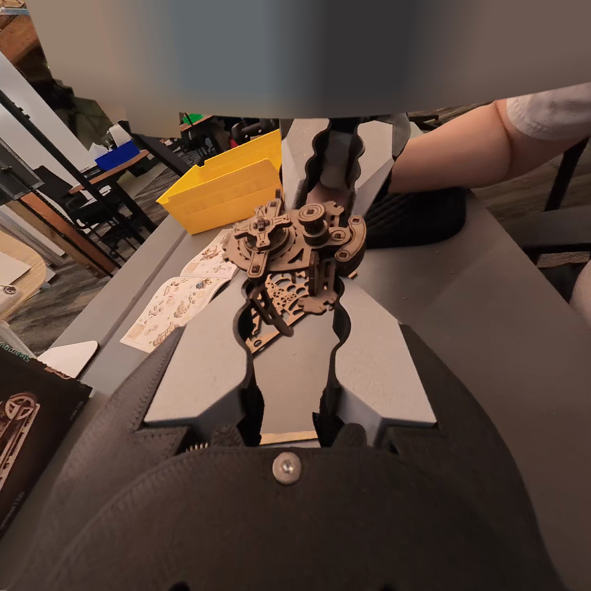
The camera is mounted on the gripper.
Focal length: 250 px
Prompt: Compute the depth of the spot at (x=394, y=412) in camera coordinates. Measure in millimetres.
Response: approximately 64 millimetres

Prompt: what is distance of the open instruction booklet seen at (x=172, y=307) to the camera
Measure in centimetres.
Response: approximately 40.5 centimetres

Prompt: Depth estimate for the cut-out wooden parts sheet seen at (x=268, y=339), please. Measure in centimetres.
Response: approximately 28.3 centimetres

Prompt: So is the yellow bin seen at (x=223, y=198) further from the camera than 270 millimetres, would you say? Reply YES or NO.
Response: YES

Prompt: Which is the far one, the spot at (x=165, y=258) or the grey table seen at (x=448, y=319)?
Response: the spot at (x=165, y=258)

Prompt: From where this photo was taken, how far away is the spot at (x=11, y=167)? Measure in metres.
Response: approximately 1.637 metres

